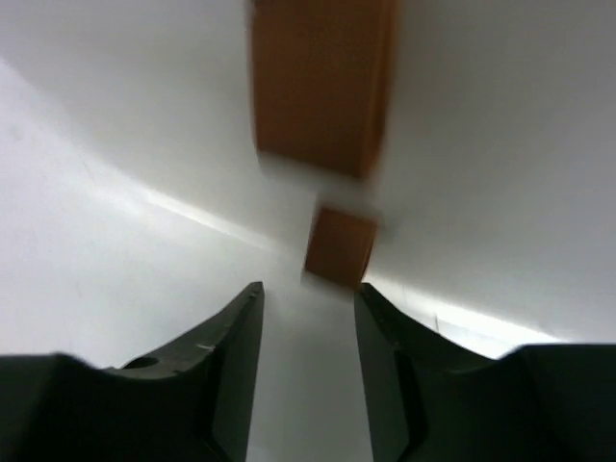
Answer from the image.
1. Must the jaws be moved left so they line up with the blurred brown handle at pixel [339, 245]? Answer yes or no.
no
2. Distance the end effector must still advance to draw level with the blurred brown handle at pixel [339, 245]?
approx. 8 mm
